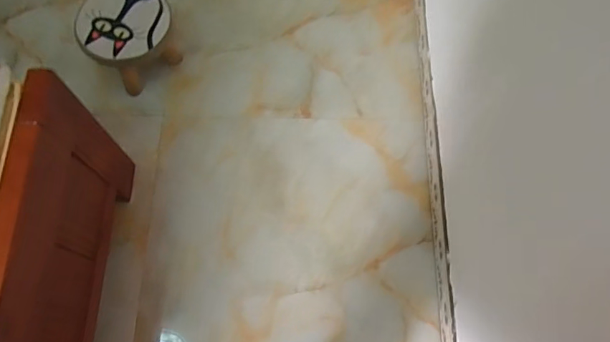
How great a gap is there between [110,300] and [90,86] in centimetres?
78.9

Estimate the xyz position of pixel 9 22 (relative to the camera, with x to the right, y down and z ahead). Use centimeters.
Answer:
(-98.1, -49.4, 143.9)

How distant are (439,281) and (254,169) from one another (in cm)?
58.1

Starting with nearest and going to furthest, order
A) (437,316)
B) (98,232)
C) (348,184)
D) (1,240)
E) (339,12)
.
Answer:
(1,240)
(98,232)
(437,316)
(348,184)
(339,12)

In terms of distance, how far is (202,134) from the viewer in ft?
4.361

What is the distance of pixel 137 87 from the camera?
1332 millimetres

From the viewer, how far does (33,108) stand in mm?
800

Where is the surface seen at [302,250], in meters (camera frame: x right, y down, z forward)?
(-0.008, 0.216, 1.202)

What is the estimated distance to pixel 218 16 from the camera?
4.798 ft

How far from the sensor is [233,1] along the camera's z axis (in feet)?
4.851

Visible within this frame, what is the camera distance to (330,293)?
1.167m

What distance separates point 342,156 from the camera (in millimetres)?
1296

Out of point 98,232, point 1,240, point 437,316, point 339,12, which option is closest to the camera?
point 1,240

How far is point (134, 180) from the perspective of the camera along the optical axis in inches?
48.82

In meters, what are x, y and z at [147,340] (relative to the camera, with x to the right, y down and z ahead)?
(-0.400, 0.430, 1.087)

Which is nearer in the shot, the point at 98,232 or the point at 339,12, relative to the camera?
the point at 98,232

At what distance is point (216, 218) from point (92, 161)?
0.360 m

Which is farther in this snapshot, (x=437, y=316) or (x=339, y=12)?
(x=339, y=12)

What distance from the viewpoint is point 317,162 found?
4.228ft

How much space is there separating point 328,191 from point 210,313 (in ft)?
1.515

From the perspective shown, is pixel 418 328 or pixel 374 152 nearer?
pixel 418 328

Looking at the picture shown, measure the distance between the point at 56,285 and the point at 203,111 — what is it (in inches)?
27.26

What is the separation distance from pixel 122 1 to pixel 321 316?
104.2cm
